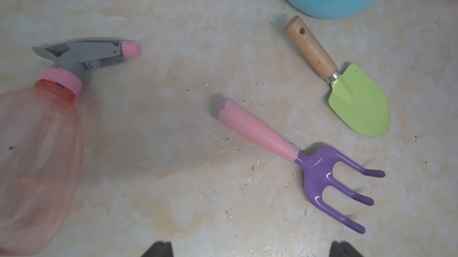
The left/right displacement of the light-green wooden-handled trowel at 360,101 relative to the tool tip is 153 mm to the right.
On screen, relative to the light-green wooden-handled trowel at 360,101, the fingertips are lower.
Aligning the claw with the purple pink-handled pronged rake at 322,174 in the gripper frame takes 92 mm to the right and 76 mm down.
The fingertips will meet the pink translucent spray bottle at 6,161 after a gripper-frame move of 158 mm to the left, 4 mm up and 55 mm forward.
